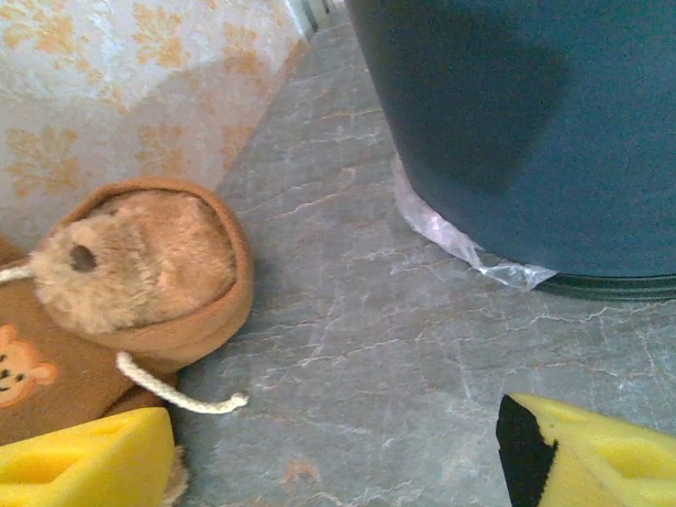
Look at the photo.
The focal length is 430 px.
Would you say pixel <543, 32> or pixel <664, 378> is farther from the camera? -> pixel <664, 378>
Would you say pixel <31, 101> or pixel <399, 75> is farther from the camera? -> pixel <31, 101>
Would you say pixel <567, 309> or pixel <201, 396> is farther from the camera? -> pixel <201, 396>
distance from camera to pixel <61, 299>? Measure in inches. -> 7.9
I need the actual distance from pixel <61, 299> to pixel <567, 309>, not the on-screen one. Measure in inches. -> 9.4
